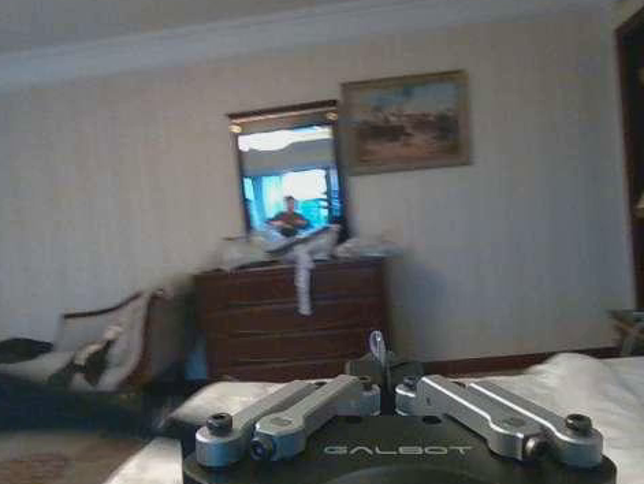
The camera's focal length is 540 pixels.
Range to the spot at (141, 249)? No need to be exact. ~153 inches
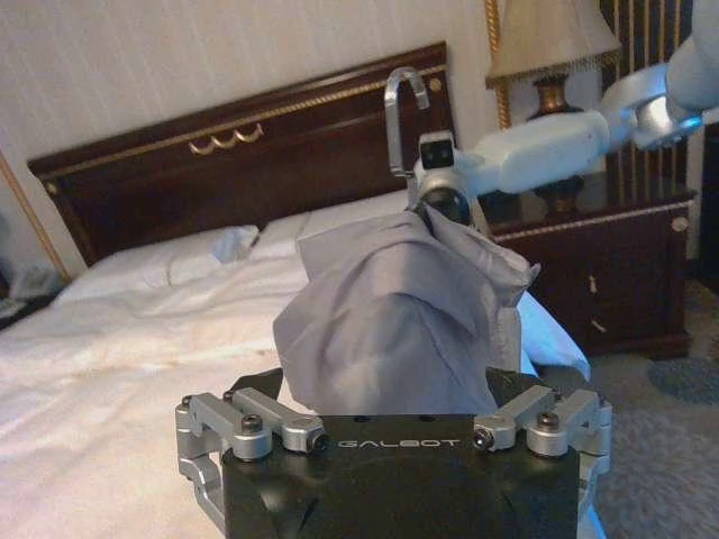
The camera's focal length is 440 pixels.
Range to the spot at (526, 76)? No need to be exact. ~57 inches
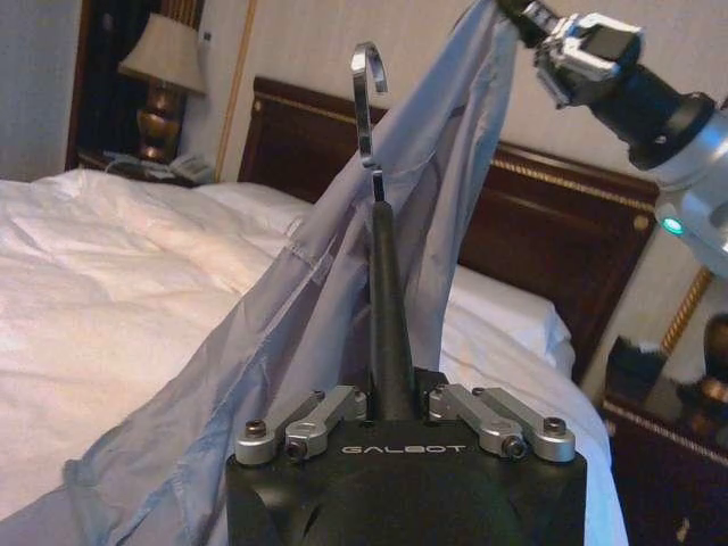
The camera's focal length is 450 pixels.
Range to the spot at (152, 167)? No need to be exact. ~90 inches
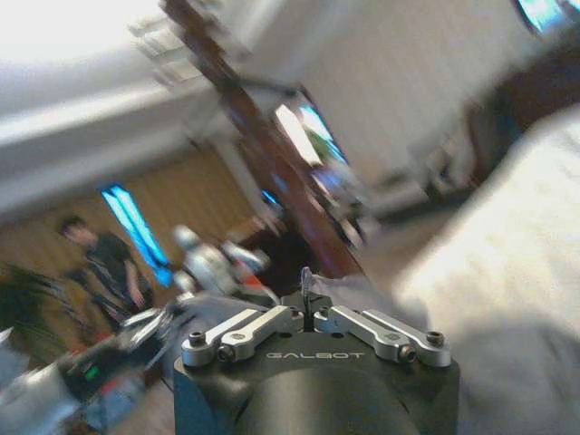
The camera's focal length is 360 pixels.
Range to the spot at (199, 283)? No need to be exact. ~104 inches
